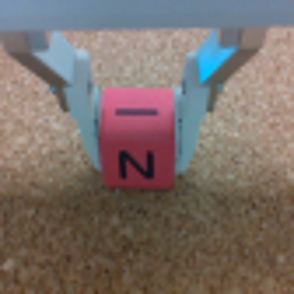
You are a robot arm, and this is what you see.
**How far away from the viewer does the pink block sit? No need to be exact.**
0.16 m

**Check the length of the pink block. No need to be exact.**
0.05 m

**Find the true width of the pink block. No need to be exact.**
0.03 m

